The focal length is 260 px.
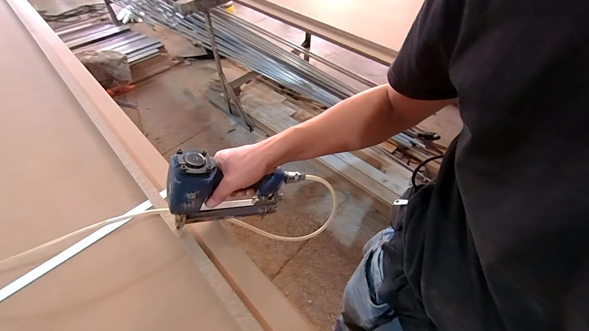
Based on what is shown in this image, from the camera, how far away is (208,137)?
6.296 feet

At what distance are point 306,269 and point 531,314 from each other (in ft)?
3.757

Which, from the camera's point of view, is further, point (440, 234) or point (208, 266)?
point (208, 266)

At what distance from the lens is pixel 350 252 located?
53.49 inches

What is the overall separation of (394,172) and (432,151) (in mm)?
325

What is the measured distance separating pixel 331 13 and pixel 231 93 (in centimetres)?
89.7

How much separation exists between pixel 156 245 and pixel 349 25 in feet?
5.164

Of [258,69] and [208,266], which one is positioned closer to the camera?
[208,266]

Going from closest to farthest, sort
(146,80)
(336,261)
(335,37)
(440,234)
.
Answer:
(440,234) < (335,37) < (336,261) < (146,80)

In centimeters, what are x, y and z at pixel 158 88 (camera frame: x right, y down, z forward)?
(-118.1, -66.9, 224.5)

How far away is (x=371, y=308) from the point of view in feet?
1.646

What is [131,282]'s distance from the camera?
441mm

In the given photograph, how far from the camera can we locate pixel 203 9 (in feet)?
4.725

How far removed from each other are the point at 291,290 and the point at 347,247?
367 mm

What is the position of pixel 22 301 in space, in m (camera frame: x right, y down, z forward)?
(-0.443, 0.221, 0.421)

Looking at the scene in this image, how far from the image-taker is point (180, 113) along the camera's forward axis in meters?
2.076

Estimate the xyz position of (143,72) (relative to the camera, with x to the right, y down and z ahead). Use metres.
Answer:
(-1.334, -0.826, 2.289)

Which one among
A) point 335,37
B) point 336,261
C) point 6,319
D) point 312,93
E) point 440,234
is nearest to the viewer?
point 440,234

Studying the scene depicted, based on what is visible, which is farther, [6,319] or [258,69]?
[258,69]

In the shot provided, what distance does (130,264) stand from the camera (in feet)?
1.517

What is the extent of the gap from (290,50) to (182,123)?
111.7cm

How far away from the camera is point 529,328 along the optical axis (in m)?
0.253

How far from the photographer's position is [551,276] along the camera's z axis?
21.5 cm
